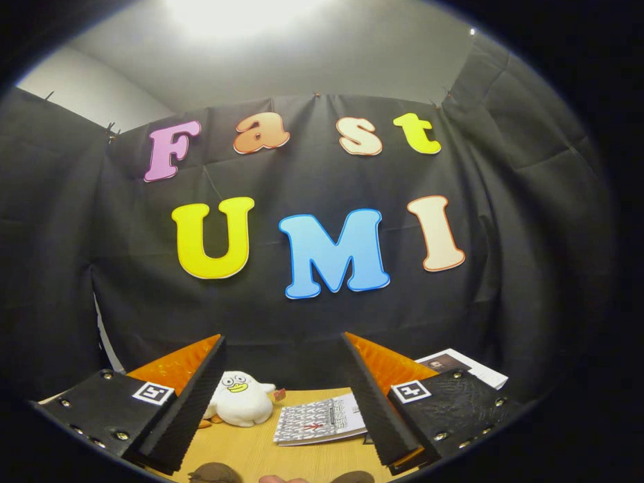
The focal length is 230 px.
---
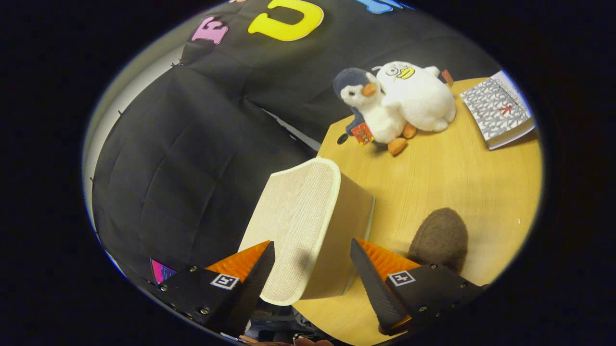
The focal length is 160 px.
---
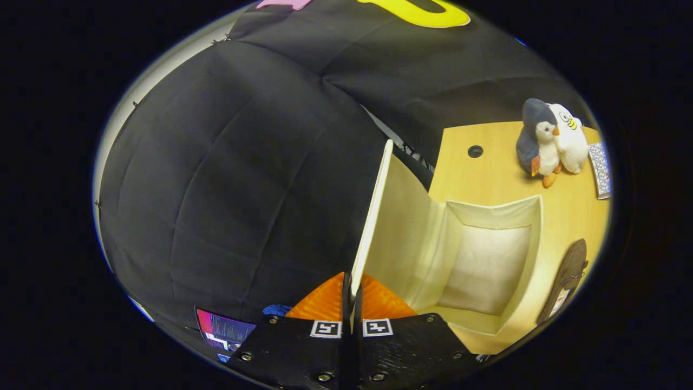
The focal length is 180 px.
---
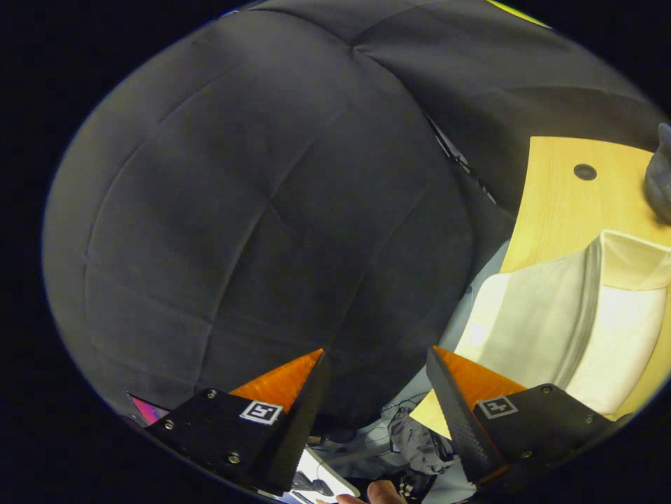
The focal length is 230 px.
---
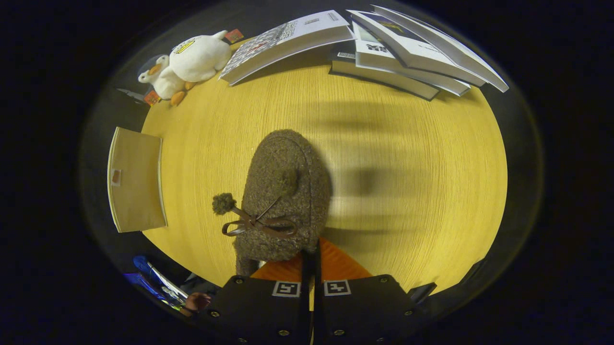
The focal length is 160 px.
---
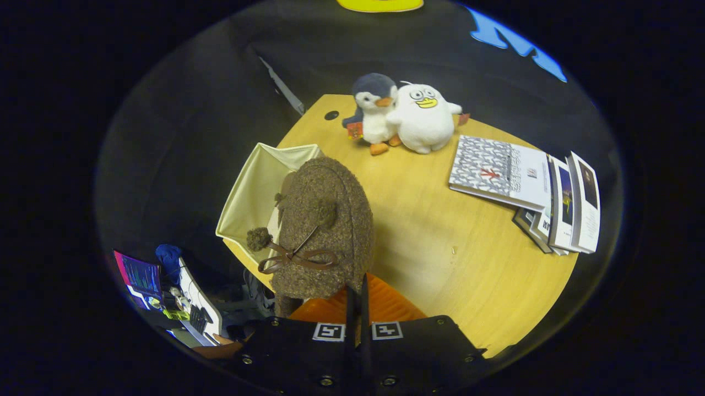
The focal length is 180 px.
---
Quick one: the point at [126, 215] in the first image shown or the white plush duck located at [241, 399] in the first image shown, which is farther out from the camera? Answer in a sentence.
Of the pair the white plush duck located at [241, 399] in the first image shown and the point at [126, 215] in the first image shown, the one farther out is the point at [126, 215] in the first image shown.
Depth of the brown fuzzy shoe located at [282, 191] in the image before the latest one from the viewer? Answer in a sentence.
The camera sees the brown fuzzy shoe located at [282, 191] in the image before the latest one at a depth of 12.8 centimetres.
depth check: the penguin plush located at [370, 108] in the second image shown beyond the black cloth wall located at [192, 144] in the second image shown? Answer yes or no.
No.
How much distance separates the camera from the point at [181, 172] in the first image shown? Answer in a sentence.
Relative to the camera, the point at [181, 172] in the first image shown sits at a depth of 78.5 centimetres.
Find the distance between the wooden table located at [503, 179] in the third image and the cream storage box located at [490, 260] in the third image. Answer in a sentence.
Taking depth into account, the wooden table located at [503, 179] in the third image and the cream storage box located at [490, 260] in the third image are 25.4 centimetres apart.
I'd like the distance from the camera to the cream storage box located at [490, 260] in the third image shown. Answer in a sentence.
The range from the camera to the cream storage box located at [490, 260] in the third image shown is 29.8 centimetres.
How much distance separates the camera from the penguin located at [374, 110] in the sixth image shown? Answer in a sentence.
The scene depth at the penguin located at [374, 110] in the sixth image shown is 34.0 centimetres.
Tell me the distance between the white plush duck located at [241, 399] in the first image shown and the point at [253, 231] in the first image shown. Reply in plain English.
Straight-line distance, the white plush duck located at [241, 399] in the first image shown to the point at [253, 231] in the first image shown: 60.0 centimetres.
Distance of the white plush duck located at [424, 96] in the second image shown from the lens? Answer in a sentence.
From where the picture was taken, the white plush duck located at [424, 96] in the second image shown is about 21.1 centimetres away.
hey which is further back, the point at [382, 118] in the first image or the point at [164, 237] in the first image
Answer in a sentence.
Of the two, the point at [382, 118] in the first image and the point at [164, 237] in the first image, the farther is the point at [382, 118] in the first image.
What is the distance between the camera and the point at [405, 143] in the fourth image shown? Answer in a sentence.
From the lens, the point at [405, 143] in the fourth image shown is about 56.1 centimetres away.
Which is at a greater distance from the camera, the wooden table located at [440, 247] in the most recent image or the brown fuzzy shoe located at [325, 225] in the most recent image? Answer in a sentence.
When the wooden table located at [440, 247] in the most recent image and the brown fuzzy shoe located at [325, 225] in the most recent image are compared by camera distance, the farther is the wooden table.
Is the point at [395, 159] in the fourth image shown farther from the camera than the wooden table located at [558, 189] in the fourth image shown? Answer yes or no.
Yes.
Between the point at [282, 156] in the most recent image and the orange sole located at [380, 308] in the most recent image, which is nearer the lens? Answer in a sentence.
Looking at the orange sole located at [380, 308] in the most recent image and the point at [282, 156] in the most recent image, the camera sits closer to the orange sole located at [380, 308] in the most recent image.
